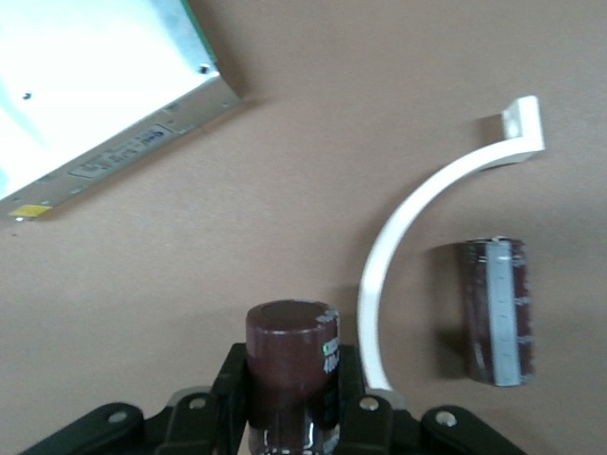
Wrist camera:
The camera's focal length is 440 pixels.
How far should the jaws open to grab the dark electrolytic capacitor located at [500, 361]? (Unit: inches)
1.0 in
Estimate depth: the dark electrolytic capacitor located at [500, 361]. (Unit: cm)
18.4 cm
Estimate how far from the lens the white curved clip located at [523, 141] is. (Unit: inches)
7.4 in
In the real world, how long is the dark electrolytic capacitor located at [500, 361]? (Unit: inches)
2.5 in
